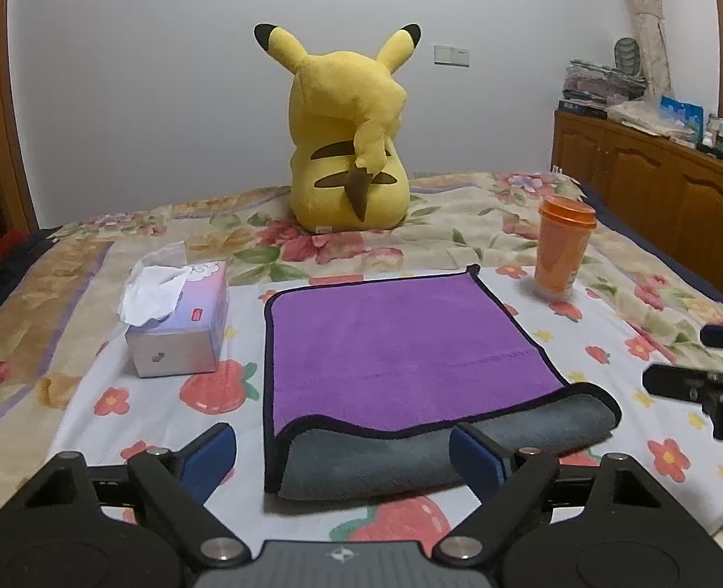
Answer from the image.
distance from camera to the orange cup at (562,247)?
0.478 m
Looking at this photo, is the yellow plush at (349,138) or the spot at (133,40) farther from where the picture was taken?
the spot at (133,40)
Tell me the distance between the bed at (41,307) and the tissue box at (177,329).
0.341 m
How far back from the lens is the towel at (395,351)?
0.411 m
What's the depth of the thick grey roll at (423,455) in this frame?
0.275 m
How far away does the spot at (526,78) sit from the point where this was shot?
1.634 m
